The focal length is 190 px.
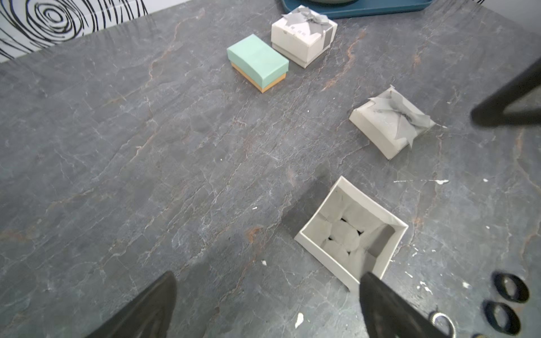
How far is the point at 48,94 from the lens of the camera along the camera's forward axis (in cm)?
27.2

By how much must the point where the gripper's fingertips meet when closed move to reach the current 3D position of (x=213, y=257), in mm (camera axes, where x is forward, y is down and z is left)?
(94, 32, 56)

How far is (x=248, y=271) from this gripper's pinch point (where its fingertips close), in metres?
0.102

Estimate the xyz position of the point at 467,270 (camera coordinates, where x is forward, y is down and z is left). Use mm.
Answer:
(190, 95, -200)

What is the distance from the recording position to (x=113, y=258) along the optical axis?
187mm

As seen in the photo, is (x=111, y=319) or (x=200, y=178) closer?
(x=111, y=319)

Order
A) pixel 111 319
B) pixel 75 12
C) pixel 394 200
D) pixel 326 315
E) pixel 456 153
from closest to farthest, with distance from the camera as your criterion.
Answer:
pixel 111 319
pixel 326 315
pixel 394 200
pixel 456 153
pixel 75 12

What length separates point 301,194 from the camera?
0.722 ft

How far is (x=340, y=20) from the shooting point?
364 mm

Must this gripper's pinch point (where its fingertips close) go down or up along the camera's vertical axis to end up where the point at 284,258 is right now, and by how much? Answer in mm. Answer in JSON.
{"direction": "down", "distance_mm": 33}

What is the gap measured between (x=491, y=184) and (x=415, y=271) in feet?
0.499

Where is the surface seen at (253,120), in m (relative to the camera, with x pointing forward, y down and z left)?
(0.262, -0.064, 0.022)

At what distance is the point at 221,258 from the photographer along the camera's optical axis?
190 mm

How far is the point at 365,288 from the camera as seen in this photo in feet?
0.290

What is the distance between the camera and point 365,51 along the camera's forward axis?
32.8cm

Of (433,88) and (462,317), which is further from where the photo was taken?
(433,88)

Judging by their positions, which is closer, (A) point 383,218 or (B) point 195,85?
(A) point 383,218

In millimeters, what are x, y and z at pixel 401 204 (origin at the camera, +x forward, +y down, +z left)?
(218, 37, -153)

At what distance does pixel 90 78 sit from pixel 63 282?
0.266m

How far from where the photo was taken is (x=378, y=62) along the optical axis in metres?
0.318

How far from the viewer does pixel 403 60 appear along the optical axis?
32.1 centimetres

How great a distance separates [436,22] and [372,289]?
0.510 meters

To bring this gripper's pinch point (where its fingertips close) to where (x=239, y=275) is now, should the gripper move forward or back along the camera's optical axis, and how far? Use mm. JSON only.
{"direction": "forward", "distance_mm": 89}

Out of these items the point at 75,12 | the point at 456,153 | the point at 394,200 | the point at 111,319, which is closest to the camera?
the point at 111,319

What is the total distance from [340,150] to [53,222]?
33.3cm

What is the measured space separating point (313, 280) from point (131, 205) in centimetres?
20.8

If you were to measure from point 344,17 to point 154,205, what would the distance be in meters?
0.444
